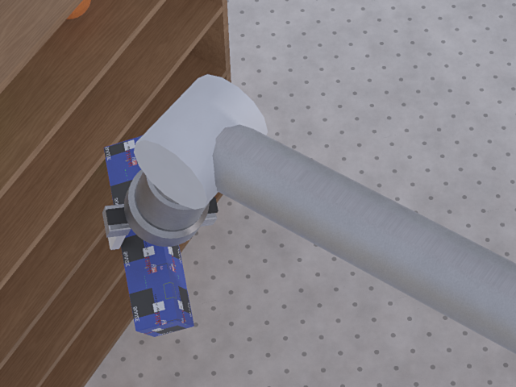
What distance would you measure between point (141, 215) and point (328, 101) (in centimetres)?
127.7

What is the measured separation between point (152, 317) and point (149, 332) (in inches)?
0.96

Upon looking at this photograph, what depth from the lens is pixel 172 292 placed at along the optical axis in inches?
45.13

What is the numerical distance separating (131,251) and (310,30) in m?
1.319

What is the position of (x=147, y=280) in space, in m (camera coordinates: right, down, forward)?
(-0.102, 0.081, 1.154)

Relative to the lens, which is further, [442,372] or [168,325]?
[442,372]

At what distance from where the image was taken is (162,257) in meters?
1.155

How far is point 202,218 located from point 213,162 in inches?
6.45

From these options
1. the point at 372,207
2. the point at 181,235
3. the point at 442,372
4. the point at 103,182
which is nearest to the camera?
the point at 372,207

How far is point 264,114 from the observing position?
2303mm

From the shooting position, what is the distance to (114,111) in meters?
1.727

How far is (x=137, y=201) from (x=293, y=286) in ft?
3.466

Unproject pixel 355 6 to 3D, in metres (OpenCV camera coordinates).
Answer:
(0.192, -0.365, 2.443)

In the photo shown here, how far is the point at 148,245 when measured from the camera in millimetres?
1162

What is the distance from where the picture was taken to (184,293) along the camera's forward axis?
3.858 feet

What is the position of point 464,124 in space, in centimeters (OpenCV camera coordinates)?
(37.8, -12.6, 228.5)

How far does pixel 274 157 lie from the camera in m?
0.921

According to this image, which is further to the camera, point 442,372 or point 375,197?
point 442,372

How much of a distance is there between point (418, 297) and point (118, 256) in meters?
1.126

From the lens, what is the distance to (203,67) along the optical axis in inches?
77.24

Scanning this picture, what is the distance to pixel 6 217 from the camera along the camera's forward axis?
1636 millimetres

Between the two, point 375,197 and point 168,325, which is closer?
point 375,197

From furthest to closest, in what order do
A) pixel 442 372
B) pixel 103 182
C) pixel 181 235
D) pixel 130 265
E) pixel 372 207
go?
pixel 442 372 → pixel 103 182 → pixel 130 265 → pixel 181 235 → pixel 372 207
